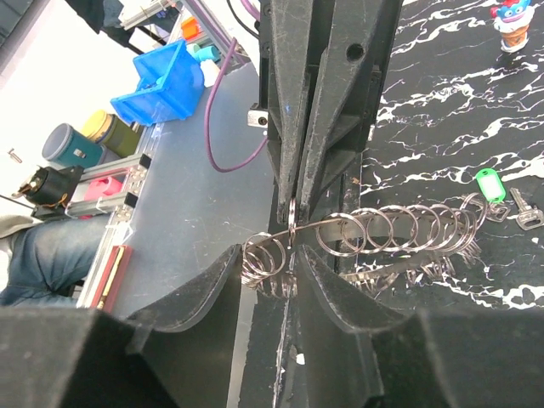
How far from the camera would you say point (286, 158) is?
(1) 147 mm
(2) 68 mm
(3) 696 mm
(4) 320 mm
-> 1
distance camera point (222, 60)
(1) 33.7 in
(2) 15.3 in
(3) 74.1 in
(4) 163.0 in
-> 1
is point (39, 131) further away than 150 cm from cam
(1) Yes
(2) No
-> 1
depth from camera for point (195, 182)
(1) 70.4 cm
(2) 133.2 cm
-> 1
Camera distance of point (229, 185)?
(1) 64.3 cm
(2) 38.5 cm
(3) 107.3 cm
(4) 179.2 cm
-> 1
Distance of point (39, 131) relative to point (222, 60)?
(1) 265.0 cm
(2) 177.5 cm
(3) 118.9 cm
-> 2
